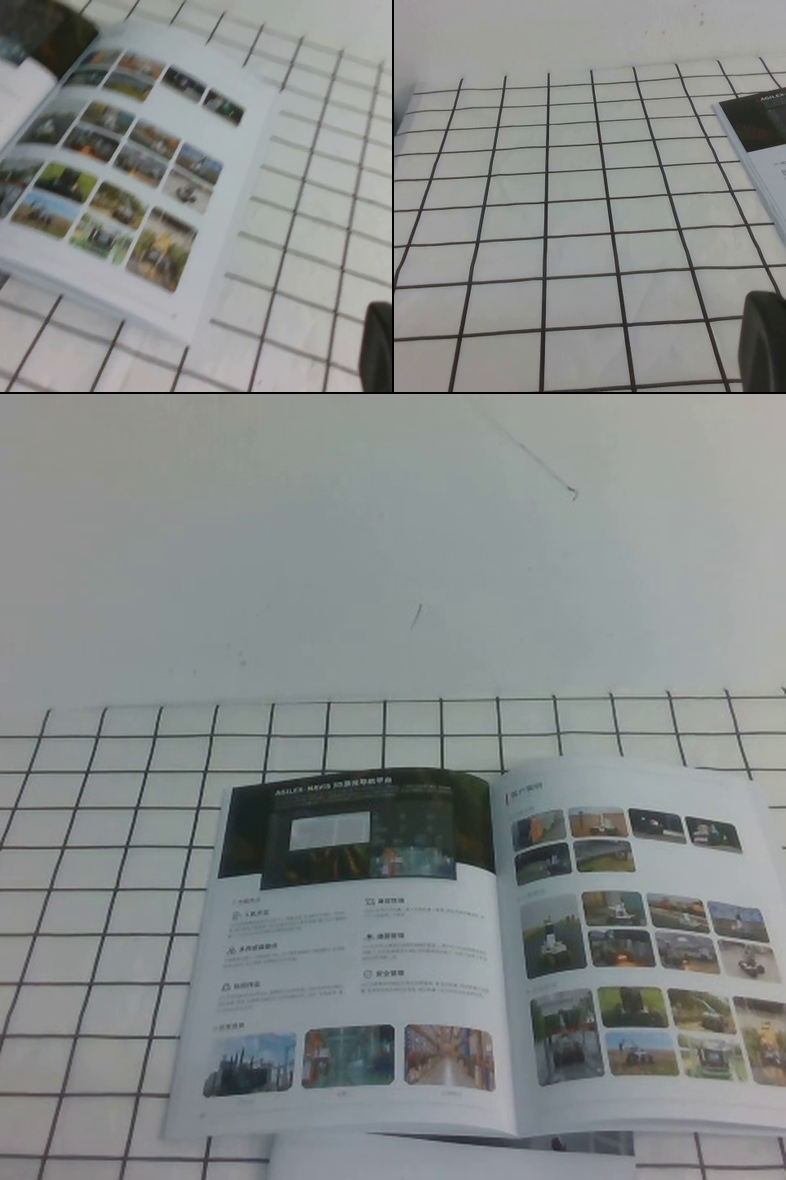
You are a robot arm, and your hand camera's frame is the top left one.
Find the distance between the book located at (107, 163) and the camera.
39.2 cm
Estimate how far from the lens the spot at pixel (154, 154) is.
41.2 cm
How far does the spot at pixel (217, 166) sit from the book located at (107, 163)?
9.7 cm
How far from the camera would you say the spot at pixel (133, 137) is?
41.4 cm
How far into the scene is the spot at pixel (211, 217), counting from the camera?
40.1 cm
